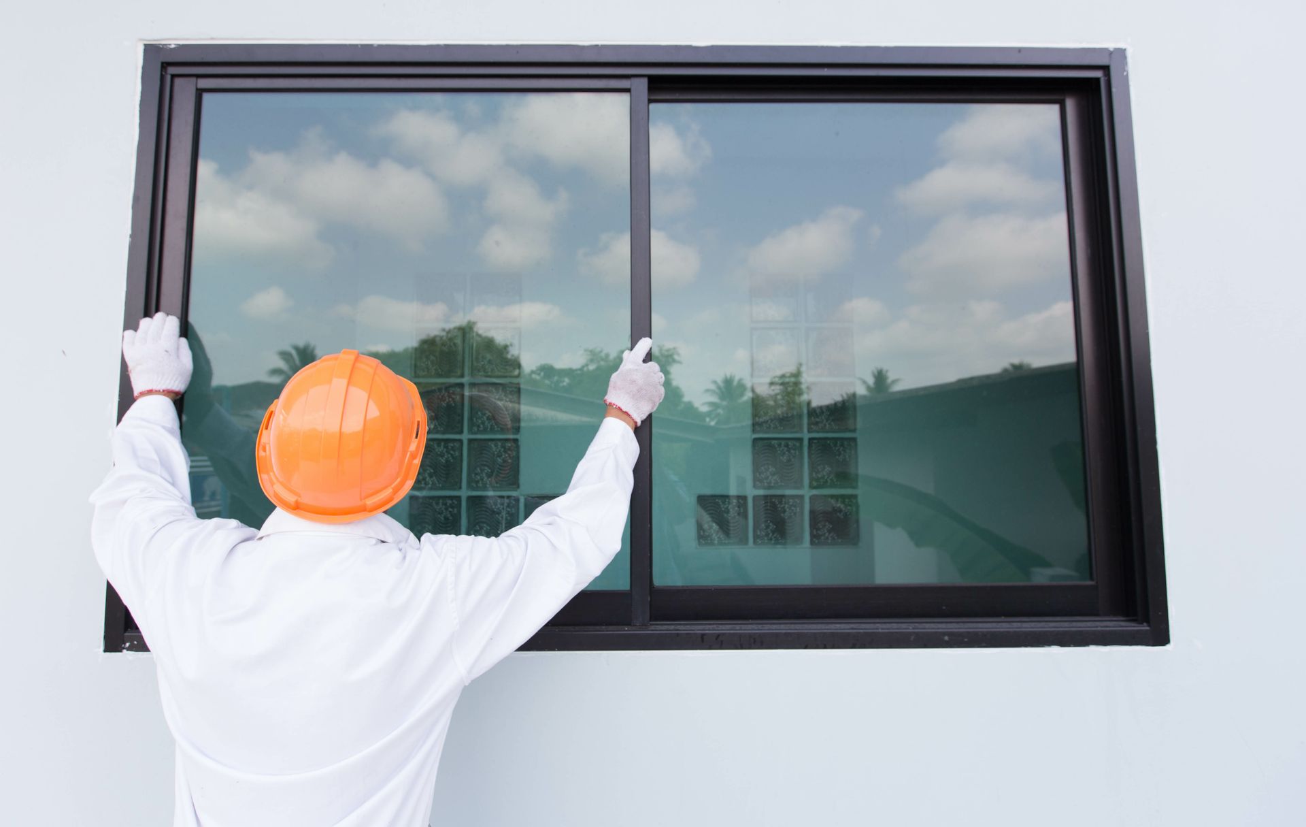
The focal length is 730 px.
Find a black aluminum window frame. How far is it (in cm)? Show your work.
Pixel: (763, 76)
Edge pixels: (144, 107), (1155, 444)
Span in the image = sqrt((1155 - 144)**2 + (444 - 107)**2) = 1066 px
Physical span ~ 197.5 cm
Depth = focal length * physical span / span in the image = 730 * 197.5 / 1066 = 135.2 cm
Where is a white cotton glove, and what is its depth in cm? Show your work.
Pixel: (637, 383)
Edge pixels: (631, 418), (645, 336)
Span in the image = sqrt((645 - 631)**2 + (418 - 336)**2) = 83 px
Physical span ~ 13.7 cm
Depth = focal length * physical span / span in the image = 730 * 13.7 / 83 = 120.5 cm
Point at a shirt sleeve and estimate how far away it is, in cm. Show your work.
Pixel: (539, 554)
Edge pixels: (454, 653), (637, 442)
Span in the image = sqrt((637 - 454)**2 + (653 - 442)**2) = 279 px
Physical span ~ 38.4 cm
Depth = focal length * physical span / span in the image = 730 * 38.4 / 279 = 100.5 cm
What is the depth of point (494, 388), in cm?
143.9
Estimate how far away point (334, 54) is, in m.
1.355
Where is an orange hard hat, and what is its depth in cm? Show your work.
Pixel: (341, 439)
Edge pixels: (276, 503), (407, 379)
Span in the image = sqrt((407 - 276)**2 + (503 - 379)**2) = 180 px
Physical span ~ 22.3 cm
Depth = focal length * physical span / span in the image = 730 * 22.3 / 180 = 90.4 cm
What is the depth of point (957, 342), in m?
1.609
